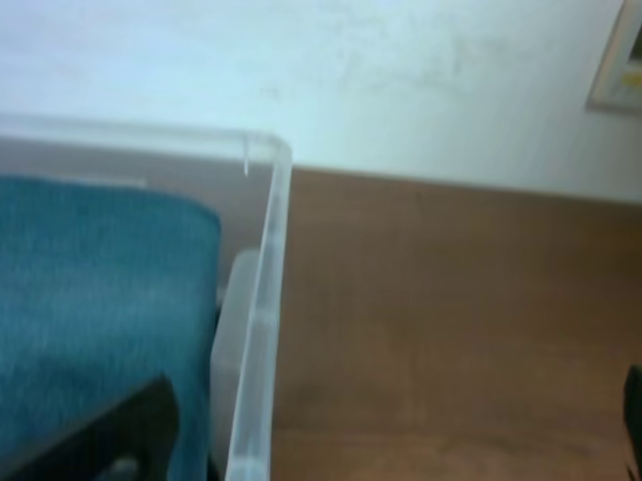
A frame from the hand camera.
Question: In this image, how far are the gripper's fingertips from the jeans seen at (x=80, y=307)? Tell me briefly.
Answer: About 16.2 cm.

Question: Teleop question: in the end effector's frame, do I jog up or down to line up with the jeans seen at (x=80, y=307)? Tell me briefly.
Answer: The gripper should go down.

